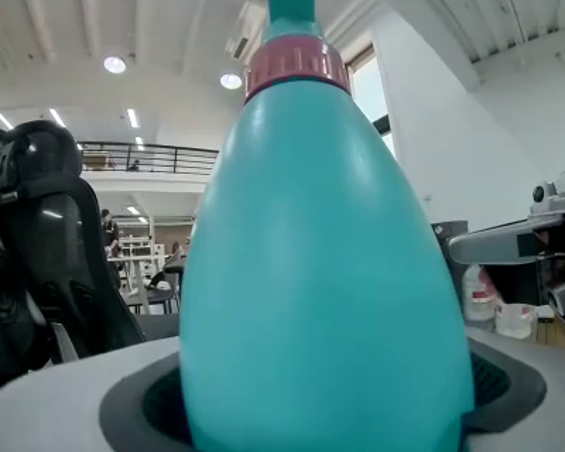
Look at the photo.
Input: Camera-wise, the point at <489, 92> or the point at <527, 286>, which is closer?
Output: point at <527, 286>
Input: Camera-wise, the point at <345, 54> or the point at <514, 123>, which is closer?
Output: point at <514, 123>
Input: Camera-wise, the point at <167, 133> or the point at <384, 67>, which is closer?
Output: point at <384, 67>
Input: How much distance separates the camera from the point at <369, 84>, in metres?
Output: 3.37
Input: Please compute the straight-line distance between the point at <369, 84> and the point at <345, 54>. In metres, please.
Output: 0.90
